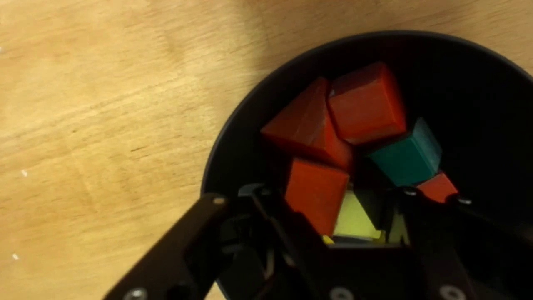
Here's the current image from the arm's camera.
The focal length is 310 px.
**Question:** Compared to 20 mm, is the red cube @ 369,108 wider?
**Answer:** yes

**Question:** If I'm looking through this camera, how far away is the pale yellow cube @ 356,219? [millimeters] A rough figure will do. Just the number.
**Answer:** 169

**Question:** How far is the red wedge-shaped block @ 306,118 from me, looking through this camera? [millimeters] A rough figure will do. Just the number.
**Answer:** 150

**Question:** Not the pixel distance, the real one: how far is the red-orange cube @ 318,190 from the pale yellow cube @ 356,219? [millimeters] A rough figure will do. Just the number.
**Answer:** 37

